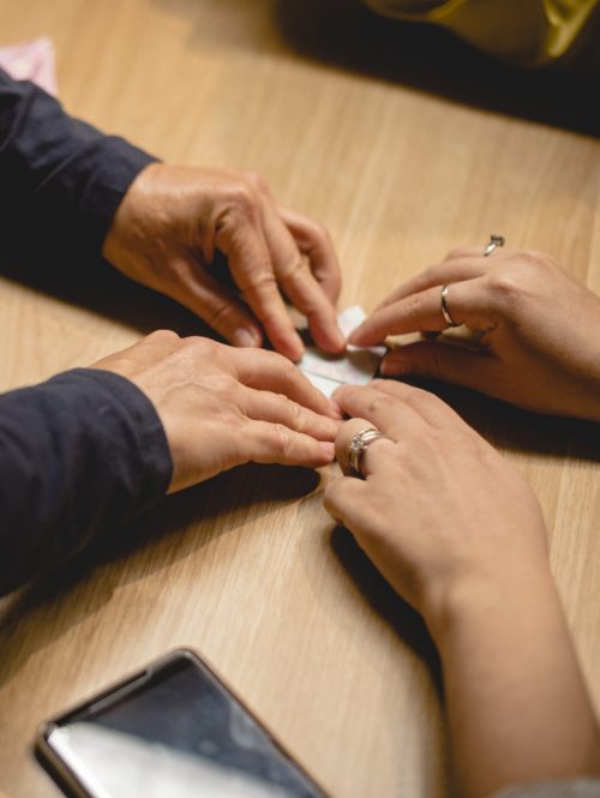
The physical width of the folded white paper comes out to 2 inches.
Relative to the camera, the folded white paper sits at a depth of 26 inches.
